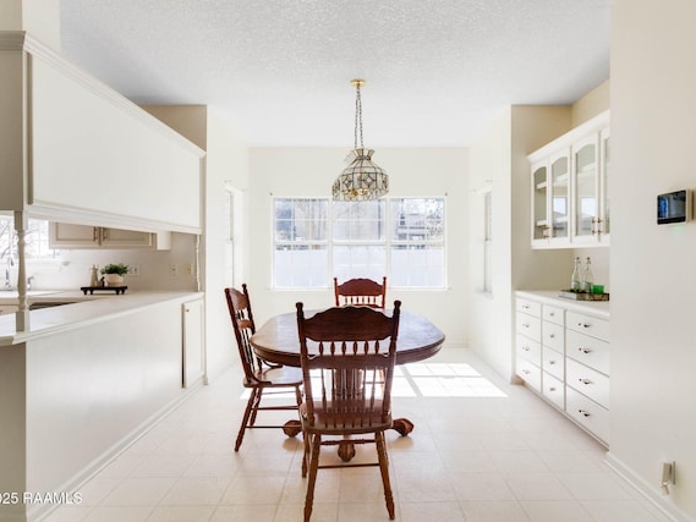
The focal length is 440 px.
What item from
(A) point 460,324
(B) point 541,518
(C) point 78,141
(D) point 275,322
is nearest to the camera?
(B) point 541,518

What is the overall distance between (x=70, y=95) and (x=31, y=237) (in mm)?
2816

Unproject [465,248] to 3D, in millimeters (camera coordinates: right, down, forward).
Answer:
(1566, -163, 5816)

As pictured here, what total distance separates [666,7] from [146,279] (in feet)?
14.2

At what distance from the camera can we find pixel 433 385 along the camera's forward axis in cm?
417

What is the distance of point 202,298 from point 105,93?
2052 mm

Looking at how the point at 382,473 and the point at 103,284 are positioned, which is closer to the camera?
the point at 382,473

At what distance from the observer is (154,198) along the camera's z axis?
339 centimetres

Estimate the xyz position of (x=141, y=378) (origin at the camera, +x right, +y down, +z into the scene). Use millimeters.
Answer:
(-1434, 816, 3125)

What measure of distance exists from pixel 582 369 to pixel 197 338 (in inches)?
127

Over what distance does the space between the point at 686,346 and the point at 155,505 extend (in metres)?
2.62

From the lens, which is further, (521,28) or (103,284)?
(103,284)

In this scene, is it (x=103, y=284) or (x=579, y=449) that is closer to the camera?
(x=579, y=449)

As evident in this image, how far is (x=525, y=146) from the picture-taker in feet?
14.1

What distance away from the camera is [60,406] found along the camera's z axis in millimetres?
2288

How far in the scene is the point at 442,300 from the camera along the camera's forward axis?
5.80 m

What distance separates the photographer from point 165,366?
138 inches

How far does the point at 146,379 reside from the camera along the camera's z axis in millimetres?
3196

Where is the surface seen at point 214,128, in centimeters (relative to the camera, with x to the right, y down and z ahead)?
(-135, -134, 454)

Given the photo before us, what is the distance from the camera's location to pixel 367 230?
595 cm

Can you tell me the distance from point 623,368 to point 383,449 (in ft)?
4.64

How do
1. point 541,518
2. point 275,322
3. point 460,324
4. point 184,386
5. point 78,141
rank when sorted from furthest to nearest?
1. point 460,324
2. point 184,386
3. point 275,322
4. point 78,141
5. point 541,518

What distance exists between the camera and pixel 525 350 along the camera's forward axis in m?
4.00
